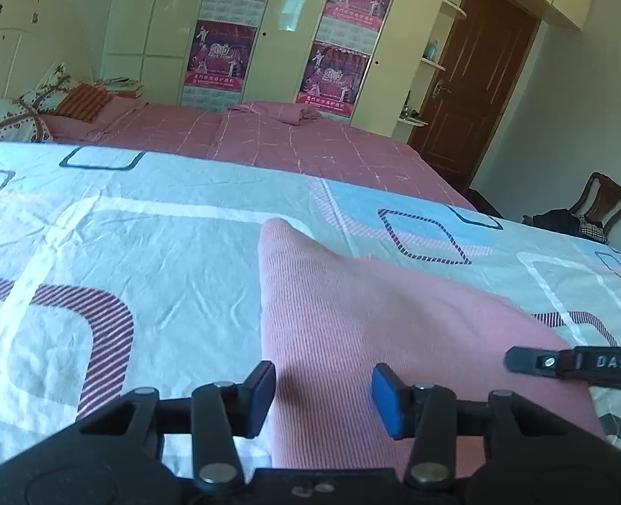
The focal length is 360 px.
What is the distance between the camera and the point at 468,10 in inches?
91.54

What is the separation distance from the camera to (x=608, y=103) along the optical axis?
182.0 cm

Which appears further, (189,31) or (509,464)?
(189,31)

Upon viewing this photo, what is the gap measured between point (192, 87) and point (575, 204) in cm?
274.9

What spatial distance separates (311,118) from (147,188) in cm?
154.8

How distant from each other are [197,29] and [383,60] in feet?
4.04

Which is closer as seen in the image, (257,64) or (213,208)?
(213,208)

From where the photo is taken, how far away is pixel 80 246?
26.0 cm

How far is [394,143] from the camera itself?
183.6 cm

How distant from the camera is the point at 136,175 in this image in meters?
0.38

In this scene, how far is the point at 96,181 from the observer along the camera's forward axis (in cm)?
34.8

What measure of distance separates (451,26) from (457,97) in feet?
2.19

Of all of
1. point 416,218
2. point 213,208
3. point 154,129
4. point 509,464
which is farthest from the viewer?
point 154,129

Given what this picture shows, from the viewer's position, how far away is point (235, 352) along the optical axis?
0.22 m

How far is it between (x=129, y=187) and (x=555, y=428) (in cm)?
40.4

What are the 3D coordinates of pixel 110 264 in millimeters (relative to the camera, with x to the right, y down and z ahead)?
(-159, 6, 254)

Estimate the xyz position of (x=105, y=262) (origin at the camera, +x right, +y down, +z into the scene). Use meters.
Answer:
(-0.163, 0.005, 0.253)

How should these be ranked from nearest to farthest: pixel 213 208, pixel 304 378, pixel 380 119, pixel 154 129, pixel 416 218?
pixel 304 378 → pixel 213 208 → pixel 416 218 → pixel 154 129 → pixel 380 119

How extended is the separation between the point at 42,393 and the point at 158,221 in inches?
7.80

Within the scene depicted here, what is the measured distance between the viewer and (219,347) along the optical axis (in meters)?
0.22

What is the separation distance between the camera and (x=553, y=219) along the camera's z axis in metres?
1.95

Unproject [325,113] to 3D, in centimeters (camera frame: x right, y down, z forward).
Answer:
(9.4, -95.0, 233.3)

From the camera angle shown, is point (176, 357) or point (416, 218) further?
point (416, 218)
